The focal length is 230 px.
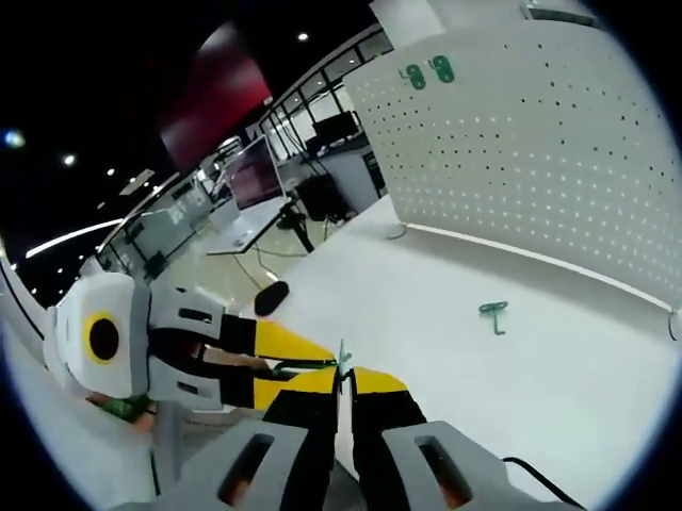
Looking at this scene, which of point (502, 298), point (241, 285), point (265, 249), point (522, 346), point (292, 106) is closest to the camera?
point (522, 346)

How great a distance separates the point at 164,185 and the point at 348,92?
252.39 inches

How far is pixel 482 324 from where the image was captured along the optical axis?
10.21 inches

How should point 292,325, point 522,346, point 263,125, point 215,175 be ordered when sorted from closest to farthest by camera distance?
point 522,346, point 292,325, point 215,175, point 263,125

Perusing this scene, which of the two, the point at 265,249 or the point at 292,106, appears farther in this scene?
the point at 292,106

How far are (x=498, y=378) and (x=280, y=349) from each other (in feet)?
0.80

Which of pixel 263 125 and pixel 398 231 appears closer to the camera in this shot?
pixel 398 231

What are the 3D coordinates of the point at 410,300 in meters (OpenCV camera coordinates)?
(0.106, 0.061, 0.350)

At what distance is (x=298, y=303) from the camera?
18.12 inches

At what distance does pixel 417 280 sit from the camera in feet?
1.24

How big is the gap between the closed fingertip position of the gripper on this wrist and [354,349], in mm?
205

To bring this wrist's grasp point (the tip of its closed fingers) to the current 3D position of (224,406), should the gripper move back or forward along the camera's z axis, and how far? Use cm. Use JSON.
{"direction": "back", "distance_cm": 2.6}

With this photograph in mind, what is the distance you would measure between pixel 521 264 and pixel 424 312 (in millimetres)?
193

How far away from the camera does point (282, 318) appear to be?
0.44m

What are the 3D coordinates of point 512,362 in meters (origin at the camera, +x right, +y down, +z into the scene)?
(0.202, 0.120, 0.197)

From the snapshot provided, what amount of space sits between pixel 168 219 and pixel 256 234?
223.09 inches

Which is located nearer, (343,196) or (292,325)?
(292,325)

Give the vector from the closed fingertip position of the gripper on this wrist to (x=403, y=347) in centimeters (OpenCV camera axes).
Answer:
(6.9, 6.1, 16.1)

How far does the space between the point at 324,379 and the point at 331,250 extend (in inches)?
19.37

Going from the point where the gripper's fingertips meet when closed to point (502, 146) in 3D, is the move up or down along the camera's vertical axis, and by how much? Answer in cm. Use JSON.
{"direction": "up", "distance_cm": 22.1}

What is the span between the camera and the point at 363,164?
209.8 cm

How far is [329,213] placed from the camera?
267.9cm

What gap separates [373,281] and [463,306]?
0.579 ft

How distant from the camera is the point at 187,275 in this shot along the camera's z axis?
146.81 inches

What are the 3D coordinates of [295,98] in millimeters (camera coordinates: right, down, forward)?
(-1140, -3827, 4115)

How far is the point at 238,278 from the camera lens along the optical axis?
2.71 m

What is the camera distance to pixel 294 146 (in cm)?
489.0
